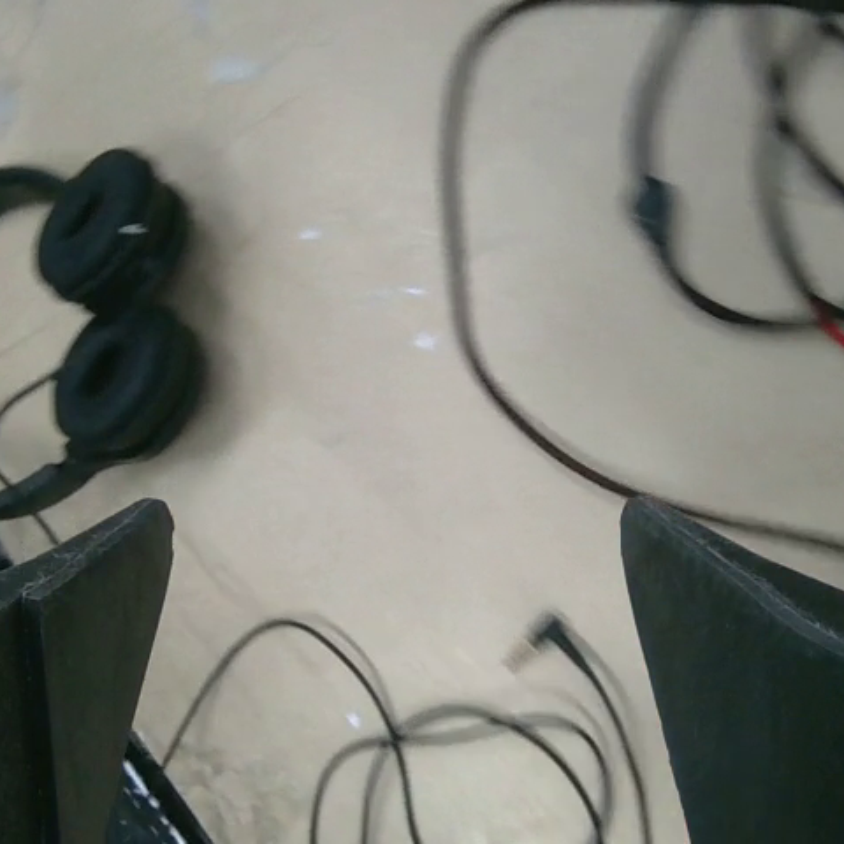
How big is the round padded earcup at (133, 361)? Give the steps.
True size ~ 6.8 cm
Opposite edges: (80, 455), (163, 310)
Size in the image = sqrt((163 - 80)**2 + (455 - 310)**2) = 167 px
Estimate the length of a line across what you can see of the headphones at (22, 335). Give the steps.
True size ~ 16.3 cm
Opposite edges: (4, 167), (41, 509)
Size in the image = sqrt((41 - 4)**2 + (509 - 167)**2) = 344 px
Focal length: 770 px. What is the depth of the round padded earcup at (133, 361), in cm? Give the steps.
Distance from the camera = focal length * true size / size in the image = 770 * 6.8 / 167 = 31.4 cm
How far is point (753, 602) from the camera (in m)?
0.09
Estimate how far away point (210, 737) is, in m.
0.35
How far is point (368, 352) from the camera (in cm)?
32.5
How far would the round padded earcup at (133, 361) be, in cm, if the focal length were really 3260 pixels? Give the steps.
Distance from the camera = focal length * true size / size in the image = 3260 * 6.8 / 167 = 132.7 cm
